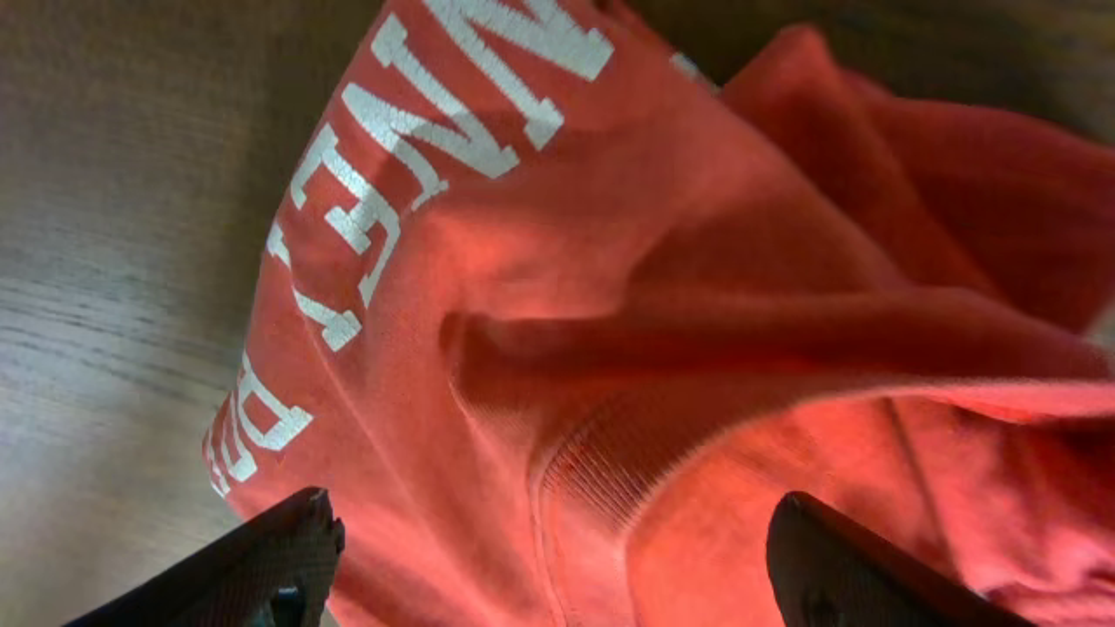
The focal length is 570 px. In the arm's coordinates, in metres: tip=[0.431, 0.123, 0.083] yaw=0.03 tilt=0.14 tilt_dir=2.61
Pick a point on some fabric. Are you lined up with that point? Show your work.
Fabric: pixel (652, 302)
Where the gripper would land: (588, 324)
Gap right in the image ≈ 0.017 m
Gap up in the image ≈ 0.027 m
Image right, in the arm's axes = (cos(yaw), sin(yaw)) = (cos(0.03), sin(0.03)) = (1.000, 0.030)
Image up, in the arm's axes = (-sin(yaw), cos(yaw)) = (-0.030, 1.000)
Move = gap right · image right + gap up · image up = 0.017 · (1.000, 0.030) + 0.027 · (-0.030, 1.000) = (0.016, 0.028) m
Goal = tip + move = (0.431, 0.123) + (0.016, 0.028) = (0.447, 0.151) m
Length of the move = √(0.016² + 0.028²) = 0.032 m
Lined up (within 0.02 m)? 0.032 ≥ 0.02, so no
